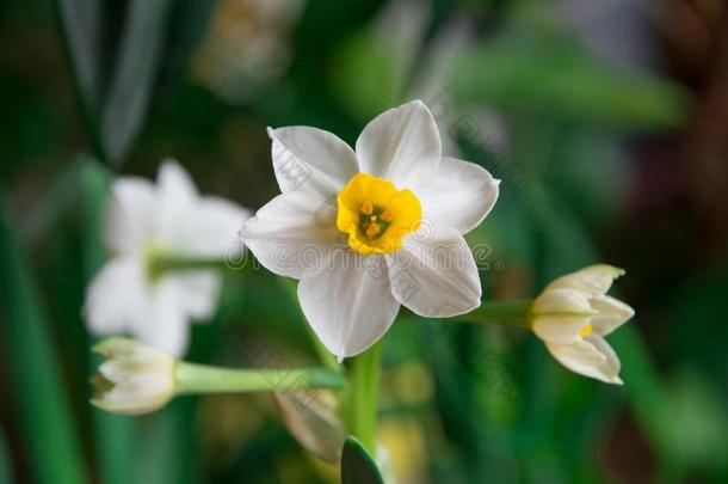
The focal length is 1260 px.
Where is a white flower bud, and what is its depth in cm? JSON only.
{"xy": [581, 322], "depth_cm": 18.2}
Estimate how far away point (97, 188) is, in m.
0.27
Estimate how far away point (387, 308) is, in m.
0.17
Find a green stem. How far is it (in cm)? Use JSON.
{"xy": [252, 379], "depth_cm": 19.5}
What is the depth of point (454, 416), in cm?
25.5
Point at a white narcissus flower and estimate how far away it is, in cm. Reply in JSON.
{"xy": [372, 225], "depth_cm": 18.1}
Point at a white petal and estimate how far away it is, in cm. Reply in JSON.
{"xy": [349, 302], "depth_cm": 17.4}
